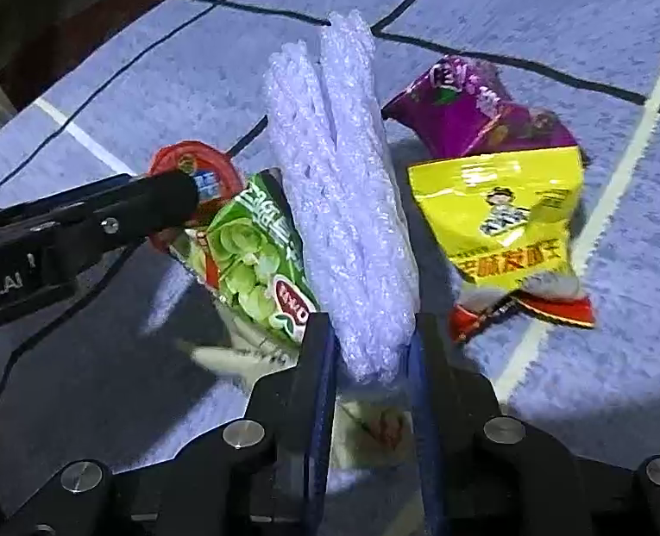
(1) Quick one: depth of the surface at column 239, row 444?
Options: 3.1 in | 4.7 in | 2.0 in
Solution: 3.1 in
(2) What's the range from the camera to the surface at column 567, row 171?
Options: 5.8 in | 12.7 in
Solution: 5.8 in
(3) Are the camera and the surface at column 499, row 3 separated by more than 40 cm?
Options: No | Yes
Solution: No
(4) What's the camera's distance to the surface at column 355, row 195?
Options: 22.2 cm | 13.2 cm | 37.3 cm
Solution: 13.2 cm
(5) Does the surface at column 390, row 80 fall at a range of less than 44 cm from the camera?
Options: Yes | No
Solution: Yes
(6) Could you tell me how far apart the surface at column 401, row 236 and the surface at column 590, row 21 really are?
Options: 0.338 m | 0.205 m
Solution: 0.205 m
